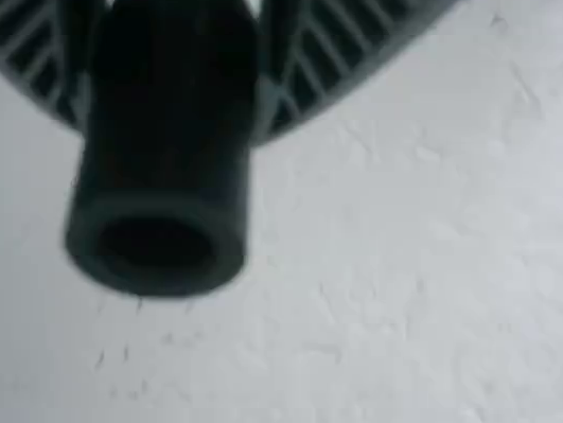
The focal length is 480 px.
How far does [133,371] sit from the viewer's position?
246 mm

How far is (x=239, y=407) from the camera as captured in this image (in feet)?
0.79

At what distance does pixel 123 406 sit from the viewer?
24.3 centimetres

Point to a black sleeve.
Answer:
(162, 170)

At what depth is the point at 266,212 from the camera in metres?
0.25

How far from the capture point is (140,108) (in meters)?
0.06

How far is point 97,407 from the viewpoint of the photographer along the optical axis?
0.796ft

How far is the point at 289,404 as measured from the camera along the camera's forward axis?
0.24 m

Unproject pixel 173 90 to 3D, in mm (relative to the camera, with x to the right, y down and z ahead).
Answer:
(-13, -14, 57)

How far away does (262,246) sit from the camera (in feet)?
0.83
